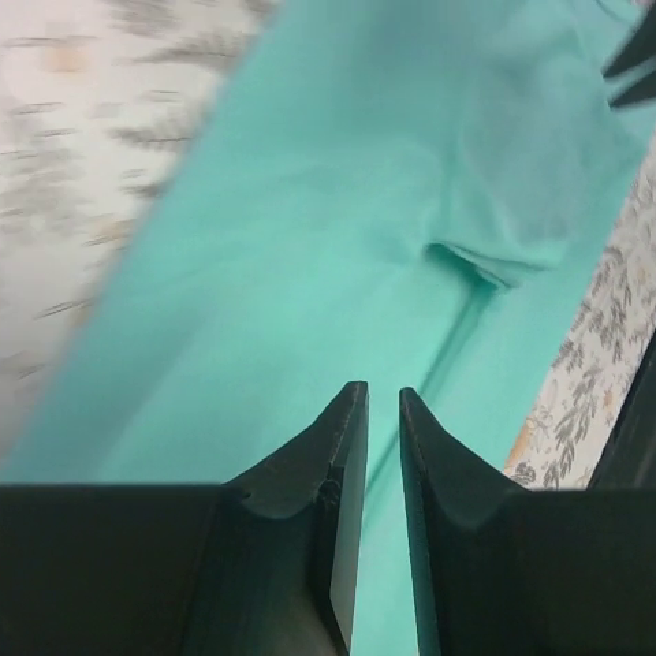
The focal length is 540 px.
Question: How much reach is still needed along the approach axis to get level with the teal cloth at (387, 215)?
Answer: around 13.0 cm

